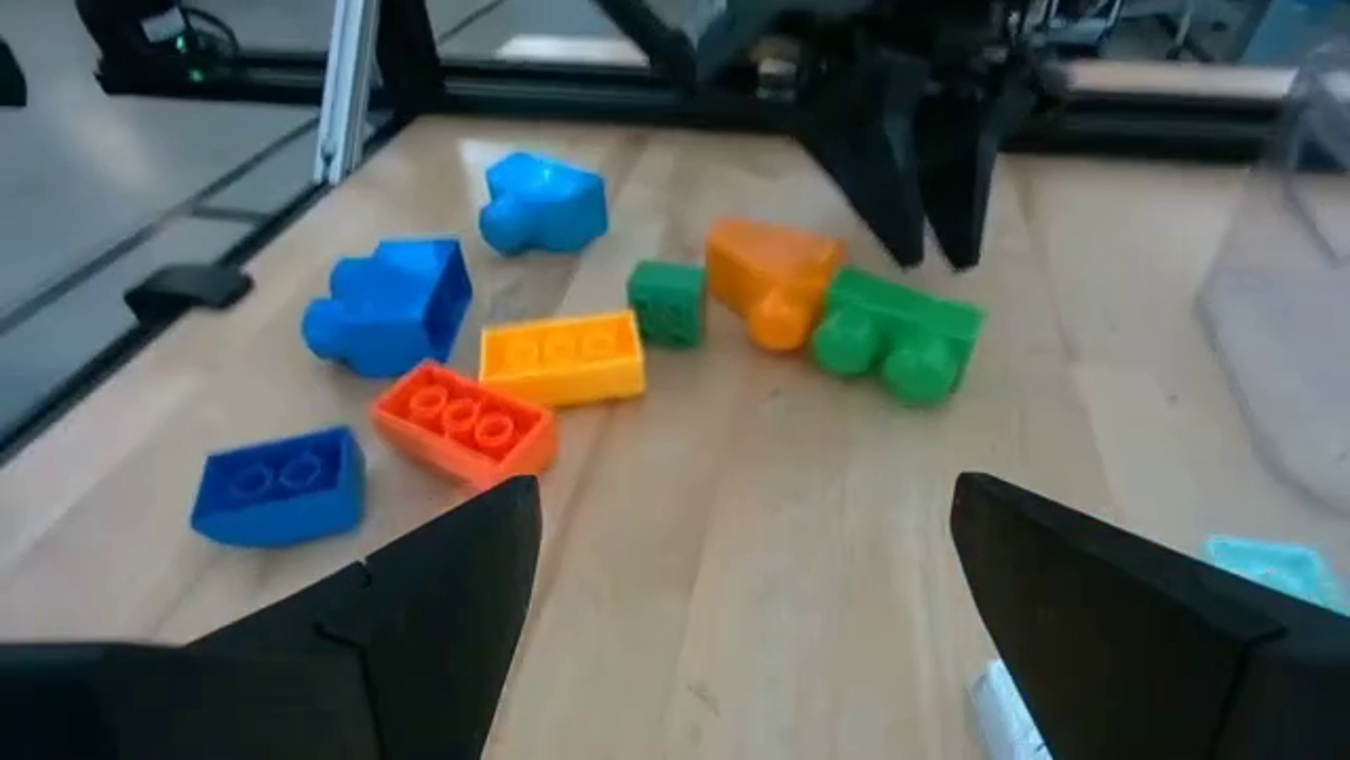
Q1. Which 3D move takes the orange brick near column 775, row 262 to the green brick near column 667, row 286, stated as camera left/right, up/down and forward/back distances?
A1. 4.7 centimetres to the left, 1.2 centimetres down, 0.9 centimetres back

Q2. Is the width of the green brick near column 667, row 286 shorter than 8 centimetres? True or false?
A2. true

